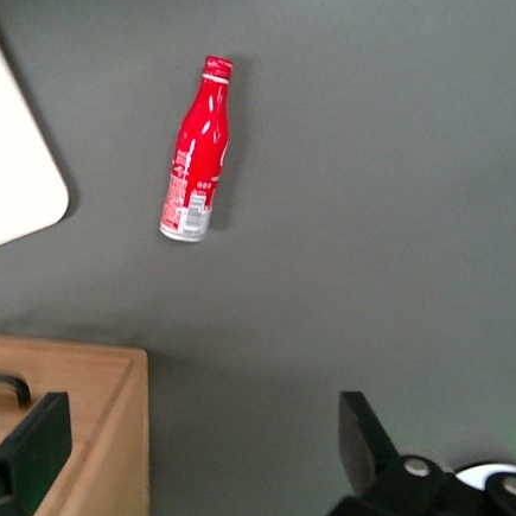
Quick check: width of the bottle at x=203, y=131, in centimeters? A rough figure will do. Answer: 5
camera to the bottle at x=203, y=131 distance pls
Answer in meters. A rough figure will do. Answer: 0.45
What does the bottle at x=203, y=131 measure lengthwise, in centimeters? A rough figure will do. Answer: 19
